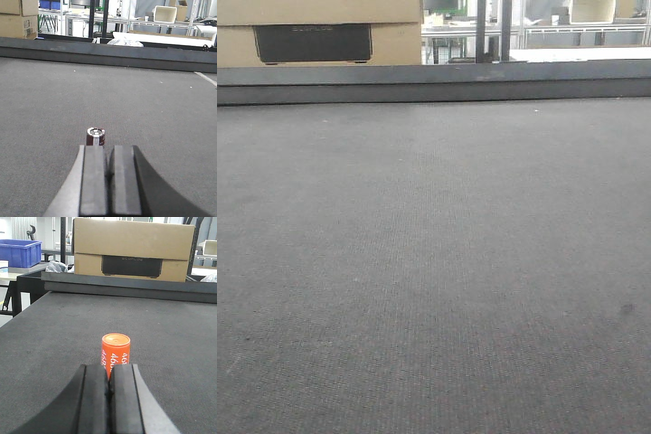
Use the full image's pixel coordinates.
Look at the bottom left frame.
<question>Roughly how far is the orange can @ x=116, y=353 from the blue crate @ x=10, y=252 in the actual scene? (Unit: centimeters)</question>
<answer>I get 133.5 centimeters.</answer>
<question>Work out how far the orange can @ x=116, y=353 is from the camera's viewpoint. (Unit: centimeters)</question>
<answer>Maybe 33.8 centimeters.</answer>
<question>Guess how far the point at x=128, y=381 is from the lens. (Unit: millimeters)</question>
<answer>I'd say 94 millimeters.</answer>
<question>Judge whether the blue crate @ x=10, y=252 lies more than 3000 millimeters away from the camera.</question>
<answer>No.</answer>
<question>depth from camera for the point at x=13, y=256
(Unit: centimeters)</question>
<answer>I'd estimate 140.9 centimeters.</answer>
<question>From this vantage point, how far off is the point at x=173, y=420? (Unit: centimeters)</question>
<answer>31.4 centimeters or so.</answer>
